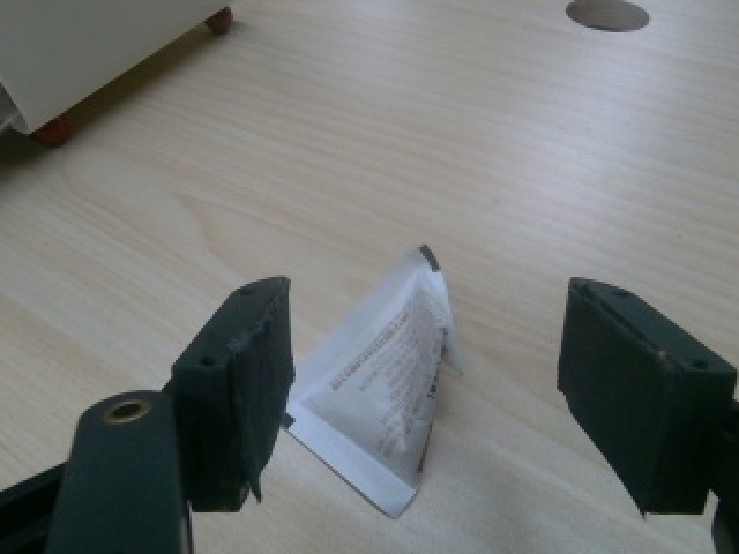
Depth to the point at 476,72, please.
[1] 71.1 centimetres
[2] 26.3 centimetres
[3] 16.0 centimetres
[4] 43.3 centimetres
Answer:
2
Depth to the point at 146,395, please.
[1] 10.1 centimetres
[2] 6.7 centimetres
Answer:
2
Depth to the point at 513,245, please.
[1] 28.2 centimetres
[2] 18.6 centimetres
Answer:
2
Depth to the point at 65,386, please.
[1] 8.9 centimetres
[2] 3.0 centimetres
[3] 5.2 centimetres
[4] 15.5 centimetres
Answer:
4
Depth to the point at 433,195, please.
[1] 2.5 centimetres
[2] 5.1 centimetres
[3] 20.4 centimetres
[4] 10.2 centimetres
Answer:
3
